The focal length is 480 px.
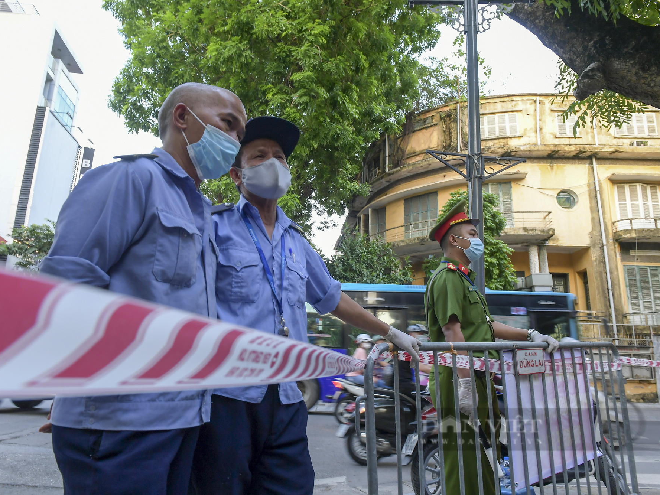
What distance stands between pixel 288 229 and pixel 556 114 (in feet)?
70.8

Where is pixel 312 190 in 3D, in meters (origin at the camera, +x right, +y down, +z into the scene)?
(-0.50, -1.61, 13.58)

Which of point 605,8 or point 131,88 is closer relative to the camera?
point 605,8

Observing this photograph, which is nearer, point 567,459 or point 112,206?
point 112,206

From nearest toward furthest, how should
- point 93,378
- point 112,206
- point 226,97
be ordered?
point 93,378
point 112,206
point 226,97

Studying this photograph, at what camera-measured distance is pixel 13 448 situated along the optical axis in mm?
5169

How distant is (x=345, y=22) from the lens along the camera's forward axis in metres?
10.5

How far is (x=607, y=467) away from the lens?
118 inches

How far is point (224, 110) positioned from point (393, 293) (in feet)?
30.7

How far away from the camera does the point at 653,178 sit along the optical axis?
20134mm

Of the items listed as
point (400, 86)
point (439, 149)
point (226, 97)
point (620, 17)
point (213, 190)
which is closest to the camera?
point (226, 97)

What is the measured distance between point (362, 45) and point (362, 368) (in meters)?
9.98

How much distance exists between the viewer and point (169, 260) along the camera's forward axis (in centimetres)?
142

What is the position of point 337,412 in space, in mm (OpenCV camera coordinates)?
(120, 2592, 7515)

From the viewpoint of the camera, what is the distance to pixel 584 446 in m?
2.85

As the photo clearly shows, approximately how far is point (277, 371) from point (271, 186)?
122cm

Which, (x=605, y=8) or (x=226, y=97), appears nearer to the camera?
(x=226, y=97)

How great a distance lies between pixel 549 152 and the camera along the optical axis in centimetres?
2031

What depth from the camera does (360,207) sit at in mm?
26576

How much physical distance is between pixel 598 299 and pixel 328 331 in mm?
14047

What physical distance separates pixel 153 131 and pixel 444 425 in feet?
37.2

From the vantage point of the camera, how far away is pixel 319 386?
9561mm

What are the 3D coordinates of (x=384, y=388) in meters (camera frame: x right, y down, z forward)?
(0.58, 1.50, 5.08)
